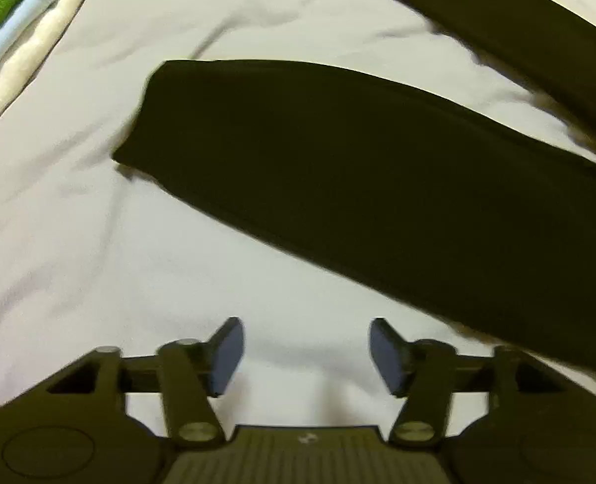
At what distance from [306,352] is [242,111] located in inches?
7.56

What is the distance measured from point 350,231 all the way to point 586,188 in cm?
22.9

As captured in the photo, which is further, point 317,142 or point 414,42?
point 414,42

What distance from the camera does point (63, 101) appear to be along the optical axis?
305 mm

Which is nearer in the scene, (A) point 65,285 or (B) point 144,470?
(B) point 144,470

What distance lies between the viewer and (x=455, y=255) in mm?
258

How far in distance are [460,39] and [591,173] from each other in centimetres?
21.2

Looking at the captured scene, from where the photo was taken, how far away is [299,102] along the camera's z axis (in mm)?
284

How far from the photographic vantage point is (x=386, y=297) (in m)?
0.255

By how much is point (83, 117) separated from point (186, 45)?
0.128 meters

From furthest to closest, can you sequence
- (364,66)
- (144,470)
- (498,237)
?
(364,66), (498,237), (144,470)

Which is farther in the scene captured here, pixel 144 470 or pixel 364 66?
pixel 364 66

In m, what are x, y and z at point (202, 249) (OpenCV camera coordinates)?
(-0.071, 0.005, 0.268)

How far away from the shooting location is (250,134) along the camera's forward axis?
281 mm

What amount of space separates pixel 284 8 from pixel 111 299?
34.3cm

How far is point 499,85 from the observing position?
0.338 meters

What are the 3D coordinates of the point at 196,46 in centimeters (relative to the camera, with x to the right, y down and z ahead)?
(-10.4, -19.9, 33.1)

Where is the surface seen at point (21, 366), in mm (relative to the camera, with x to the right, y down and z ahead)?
(-239, 108, 241)

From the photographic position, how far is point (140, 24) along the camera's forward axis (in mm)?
347

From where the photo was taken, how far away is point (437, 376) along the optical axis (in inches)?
3.23

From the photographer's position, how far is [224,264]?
0.265m

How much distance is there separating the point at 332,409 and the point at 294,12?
0.388m

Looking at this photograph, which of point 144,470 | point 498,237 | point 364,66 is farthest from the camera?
point 364,66
